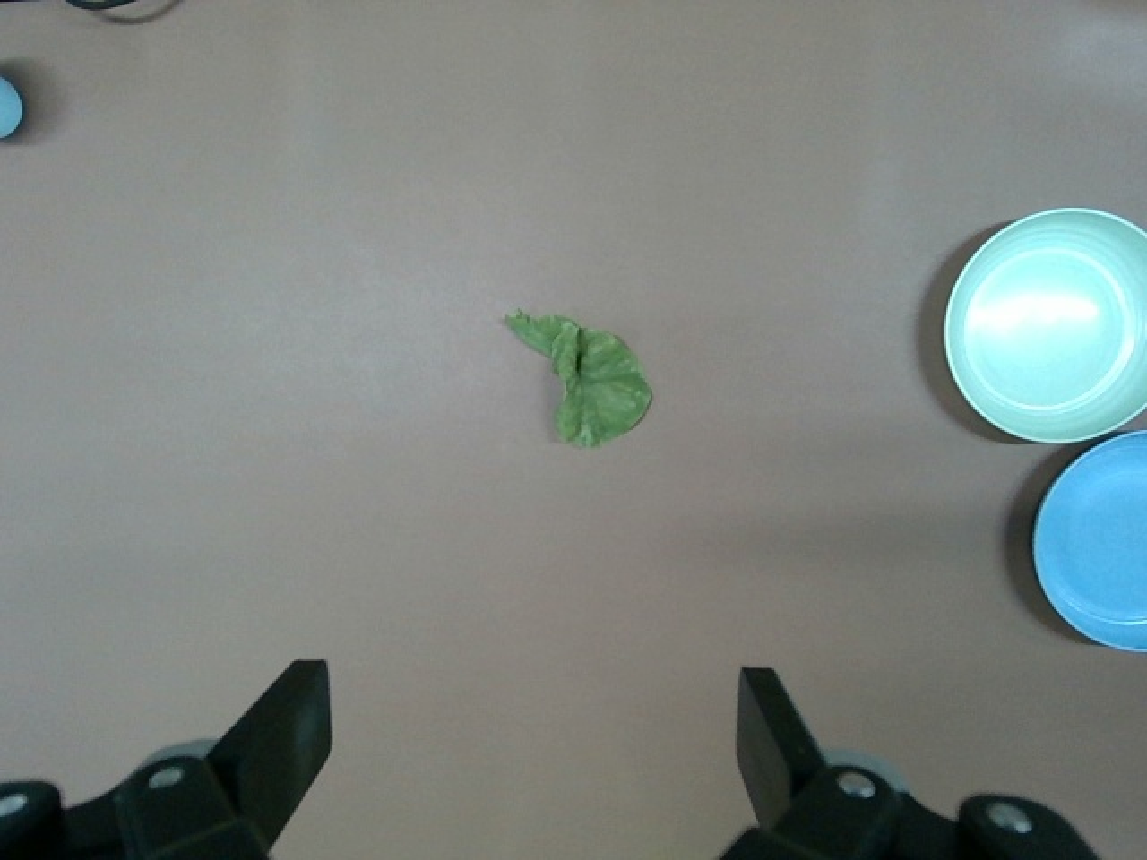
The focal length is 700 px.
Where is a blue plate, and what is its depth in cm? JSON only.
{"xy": [1097, 538], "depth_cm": 61.5}
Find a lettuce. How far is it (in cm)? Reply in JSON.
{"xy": [594, 380], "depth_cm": 62.8}
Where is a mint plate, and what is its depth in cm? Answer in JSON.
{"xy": [1049, 321], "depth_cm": 60.3}
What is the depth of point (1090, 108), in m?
0.596
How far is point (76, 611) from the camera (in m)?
0.685
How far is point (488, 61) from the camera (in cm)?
62.0
